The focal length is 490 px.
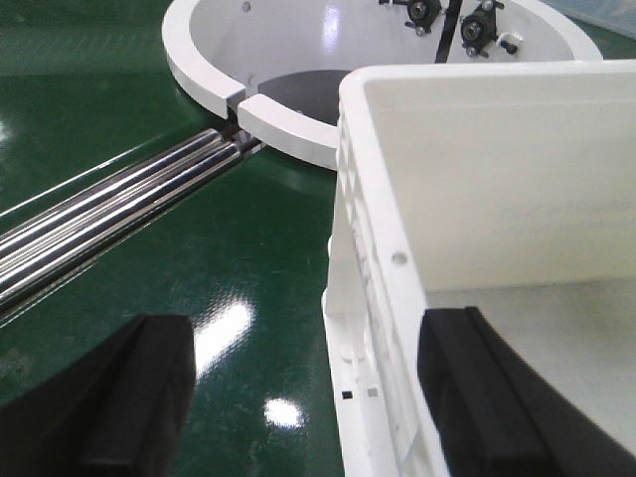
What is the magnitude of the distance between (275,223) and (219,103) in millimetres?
200

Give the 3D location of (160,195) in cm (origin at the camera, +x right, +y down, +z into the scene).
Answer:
(-16.4, -2.4, 54.7)

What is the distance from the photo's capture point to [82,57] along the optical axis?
0.76 m

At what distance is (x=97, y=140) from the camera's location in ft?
2.01

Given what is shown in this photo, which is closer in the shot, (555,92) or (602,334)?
(555,92)

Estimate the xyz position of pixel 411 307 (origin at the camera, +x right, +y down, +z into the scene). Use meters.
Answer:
(0.041, 0.036, 0.193)

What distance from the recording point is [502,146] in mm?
340

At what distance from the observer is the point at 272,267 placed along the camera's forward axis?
47.6cm

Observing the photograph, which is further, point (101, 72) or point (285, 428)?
point (101, 72)

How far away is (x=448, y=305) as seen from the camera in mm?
431

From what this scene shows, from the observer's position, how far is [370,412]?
0.37 meters

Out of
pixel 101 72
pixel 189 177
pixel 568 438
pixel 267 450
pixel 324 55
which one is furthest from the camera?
pixel 324 55

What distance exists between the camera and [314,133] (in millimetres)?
561

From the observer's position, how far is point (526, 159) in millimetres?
349

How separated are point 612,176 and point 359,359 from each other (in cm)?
23.5

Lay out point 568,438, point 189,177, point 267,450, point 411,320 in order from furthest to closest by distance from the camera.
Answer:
point 189,177 → point 267,450 → point 411,320 → point 568,438

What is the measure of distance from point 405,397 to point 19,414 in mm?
137

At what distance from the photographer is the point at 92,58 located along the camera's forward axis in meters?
0.76

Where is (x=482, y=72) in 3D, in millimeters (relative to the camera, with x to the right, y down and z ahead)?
(107, -89, 303)

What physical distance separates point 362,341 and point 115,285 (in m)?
0.23

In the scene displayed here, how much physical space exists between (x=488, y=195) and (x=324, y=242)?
0.18 m

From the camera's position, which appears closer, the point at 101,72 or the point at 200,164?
the point at 200,164

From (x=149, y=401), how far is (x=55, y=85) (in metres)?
0.73
